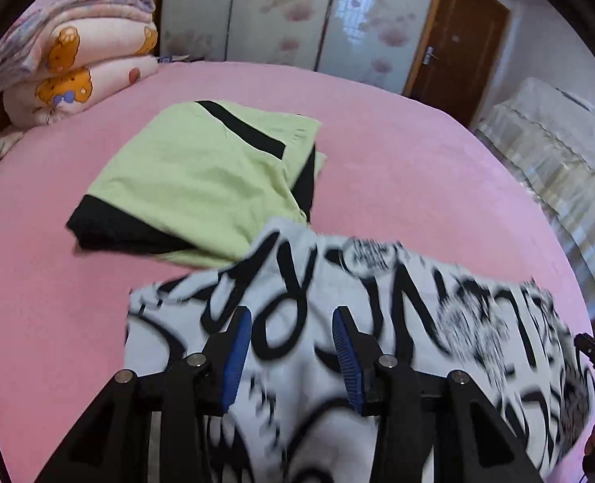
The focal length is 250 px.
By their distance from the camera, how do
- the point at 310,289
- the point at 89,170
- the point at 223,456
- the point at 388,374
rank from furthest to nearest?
the point at 89,170 → the point at 310,289 → the point at 223,456 → the point at 388,374

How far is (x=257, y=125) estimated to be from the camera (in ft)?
1.035

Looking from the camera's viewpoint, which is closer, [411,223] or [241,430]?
[241,430]

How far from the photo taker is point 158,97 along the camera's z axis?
53.5 centimetres

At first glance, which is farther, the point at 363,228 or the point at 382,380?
the point at 363,228

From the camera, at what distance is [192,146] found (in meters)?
0.262

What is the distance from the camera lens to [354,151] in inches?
16.25

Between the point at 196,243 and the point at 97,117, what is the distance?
59.9cm

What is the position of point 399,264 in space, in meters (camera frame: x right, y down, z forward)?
(0.094, 0.020, 0.214)

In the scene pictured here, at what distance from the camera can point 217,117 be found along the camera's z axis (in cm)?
32.1

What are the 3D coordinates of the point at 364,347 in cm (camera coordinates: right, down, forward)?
(2.5, 3.9, 8.4)

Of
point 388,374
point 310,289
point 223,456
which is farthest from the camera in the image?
point 310,289

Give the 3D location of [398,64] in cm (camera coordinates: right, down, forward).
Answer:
(75.2, -131.0, 138.2)

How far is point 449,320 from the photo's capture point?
182mm

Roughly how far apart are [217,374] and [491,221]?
1.599ft

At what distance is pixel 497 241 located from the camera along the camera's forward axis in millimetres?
316

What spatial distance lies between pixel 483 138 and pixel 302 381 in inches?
76.29

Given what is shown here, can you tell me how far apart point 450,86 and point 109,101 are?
2.795 metres

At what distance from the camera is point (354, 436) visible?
0.393 ft

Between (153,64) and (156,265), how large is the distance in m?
1.138

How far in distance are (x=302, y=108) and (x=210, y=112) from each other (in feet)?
0.953

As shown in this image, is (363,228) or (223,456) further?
(363,228)

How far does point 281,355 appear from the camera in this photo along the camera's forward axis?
0.479ft
